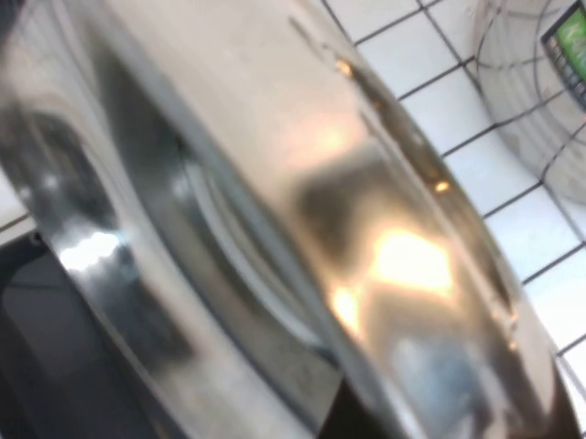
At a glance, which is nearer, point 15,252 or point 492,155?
point 15,252

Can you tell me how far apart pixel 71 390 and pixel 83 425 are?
0.060ft

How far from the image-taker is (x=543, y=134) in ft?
0.991

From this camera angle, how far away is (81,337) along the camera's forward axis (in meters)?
0.281

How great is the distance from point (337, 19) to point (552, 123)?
13.4 centimetres

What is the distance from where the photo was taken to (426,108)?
0.317m

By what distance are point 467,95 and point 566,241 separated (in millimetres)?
99

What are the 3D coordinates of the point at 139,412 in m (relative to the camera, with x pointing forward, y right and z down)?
(0.275, -0.074, 0.092)

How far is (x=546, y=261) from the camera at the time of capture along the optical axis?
0.305 meters

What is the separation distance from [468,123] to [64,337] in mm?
246

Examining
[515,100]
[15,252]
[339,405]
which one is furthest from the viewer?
[515,100]

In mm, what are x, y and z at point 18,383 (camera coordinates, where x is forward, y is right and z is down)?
(271, -132, 76)

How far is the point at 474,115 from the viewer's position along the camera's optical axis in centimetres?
31.8

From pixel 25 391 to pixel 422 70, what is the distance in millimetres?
273

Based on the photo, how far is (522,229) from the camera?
1.007 feet

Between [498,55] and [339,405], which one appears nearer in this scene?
[339,405]

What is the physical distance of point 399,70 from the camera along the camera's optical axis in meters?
0.322

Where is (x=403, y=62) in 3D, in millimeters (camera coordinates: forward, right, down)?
(323, 66, -96)

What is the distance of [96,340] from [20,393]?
1.65 inches

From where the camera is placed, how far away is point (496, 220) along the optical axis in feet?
1.005

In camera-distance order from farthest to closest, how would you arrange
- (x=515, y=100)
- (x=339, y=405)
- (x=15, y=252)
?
(x=515, y=100), (x=15, y=252), (x=339, y=405)

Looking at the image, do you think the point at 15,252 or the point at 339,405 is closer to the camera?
the point at 339,405

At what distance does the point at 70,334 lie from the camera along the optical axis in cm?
28.1
